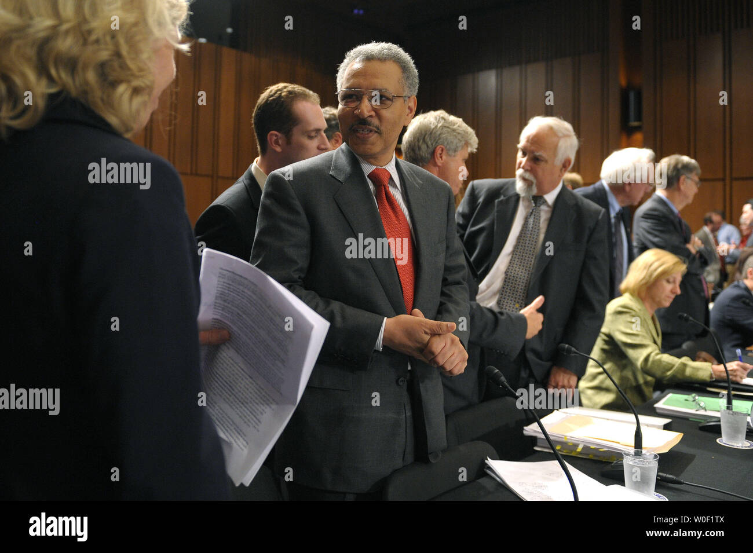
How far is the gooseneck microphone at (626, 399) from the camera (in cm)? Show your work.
Edge pixels: (564, 344), (641, 453)
Actual span across the view ~ 33.3 cm
Span in pixels = sqrt((641 - 564)**2 + (453 - 344)**2) = 133 px
Focal length ~ 590 px
Depth = focal length * actual span / span in pixels = 590 * 33.3 / 133 = 147.7 cm
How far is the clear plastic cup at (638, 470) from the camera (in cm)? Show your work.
Edge pixels: (642, 450), (642, 494)
Actual span across the view ~ 10.6 cm
Span in pixels = 494 - 450 = 44 px
Depth = focal length * actual span / span in pixels = 590 * 10.6 / 44 = 142.1 cm
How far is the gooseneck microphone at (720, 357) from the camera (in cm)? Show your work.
Edge pixels: (681, 312), (732, 408)
Actual span across the view ~ 42.2 cm
Span in pixels = sqrt((732 - 681)**2 + (408 - 312)**2) = 109 px
Depth = focal length * actual span / span in pixels = 590 * 42.2 / 109 = 228.4 cm
